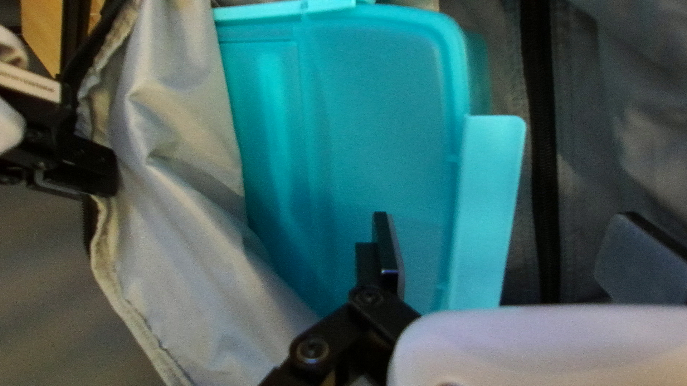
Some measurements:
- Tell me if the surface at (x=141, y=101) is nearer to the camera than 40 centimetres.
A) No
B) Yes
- B
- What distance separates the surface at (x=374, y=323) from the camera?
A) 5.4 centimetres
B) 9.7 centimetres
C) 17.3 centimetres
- B
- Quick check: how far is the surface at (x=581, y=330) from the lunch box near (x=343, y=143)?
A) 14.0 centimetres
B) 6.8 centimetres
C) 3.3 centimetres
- A
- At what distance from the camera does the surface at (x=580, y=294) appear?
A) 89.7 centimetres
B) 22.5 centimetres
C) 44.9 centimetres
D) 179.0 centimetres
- B
